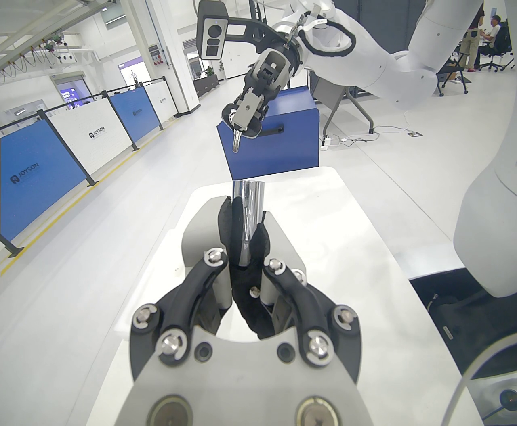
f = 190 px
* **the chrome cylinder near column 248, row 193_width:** 1.5 cm
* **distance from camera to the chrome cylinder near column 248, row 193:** 11.7 cm
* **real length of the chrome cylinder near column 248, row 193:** 5.1 cm
